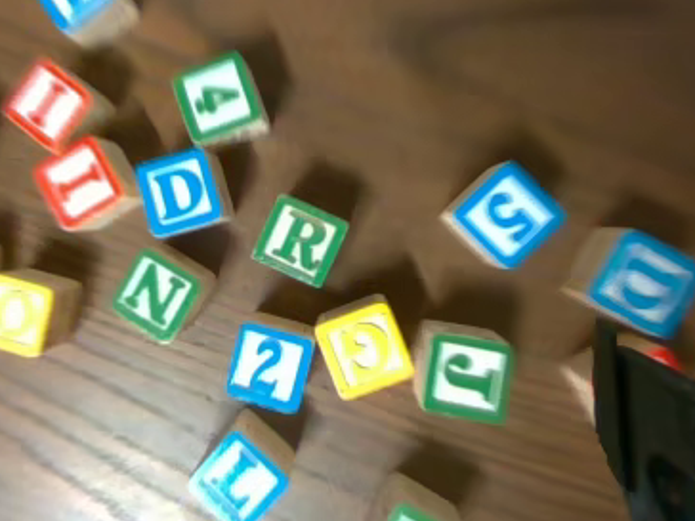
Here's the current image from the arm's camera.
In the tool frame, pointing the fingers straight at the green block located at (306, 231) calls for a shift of 1.7 centimetres right and 4.4 centimetres down.
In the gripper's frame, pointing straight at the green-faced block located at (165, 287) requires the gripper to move down.
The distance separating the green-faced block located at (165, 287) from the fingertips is 16.0 centimetres.
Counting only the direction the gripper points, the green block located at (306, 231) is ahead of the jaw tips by 14.3 centimetres.
